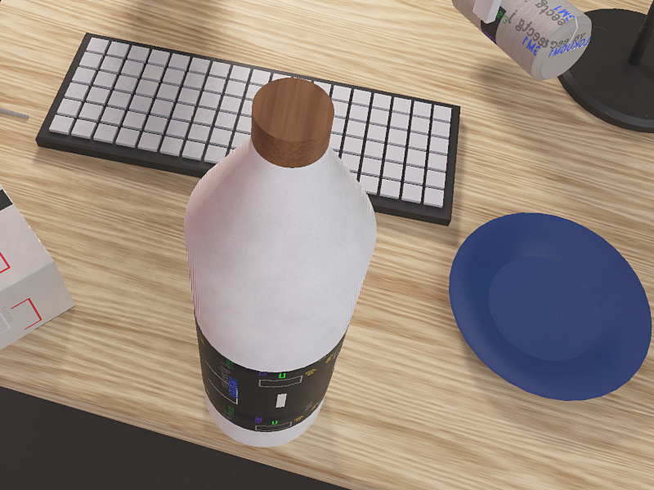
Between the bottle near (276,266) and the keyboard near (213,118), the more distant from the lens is the keyboard.
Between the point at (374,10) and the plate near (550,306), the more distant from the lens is the point at (374,10).
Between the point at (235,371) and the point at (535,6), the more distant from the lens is the point at (535,6).
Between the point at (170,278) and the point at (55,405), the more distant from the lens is the point at (55,405).
